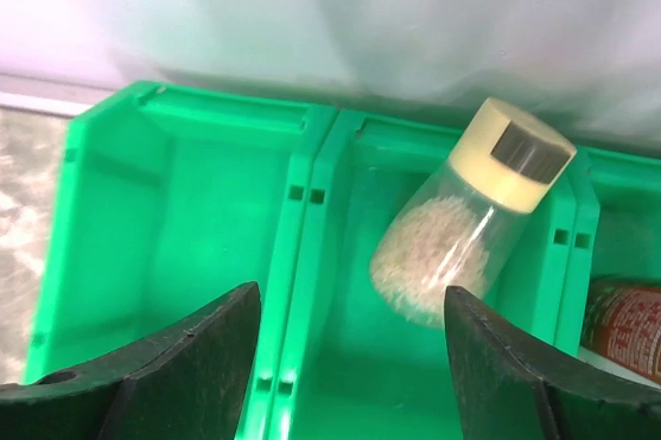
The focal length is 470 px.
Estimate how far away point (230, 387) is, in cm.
12.1
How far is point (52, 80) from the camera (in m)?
0.31
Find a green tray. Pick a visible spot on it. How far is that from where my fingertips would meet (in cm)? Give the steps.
Where the fingertips would meet: at (349, 297), depth ≈ 14.9 cm
Green tray: at (184, 185), depth ≈ 29.5 cm
Ahead = object depth - fingertip depth = 29.5 - 14.9 = 14.6 cm
Right of the fingertips ≈ -11.0 cm
Down from the fingertips ≈ -5.3 cm
Total distance = sqrt(ahead^2 + right^2 + down^2) = sqrt(14.6^2 + (-11.0)^2 + (-5.3)^2) = 19.0 cm
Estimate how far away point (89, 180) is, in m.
0.23
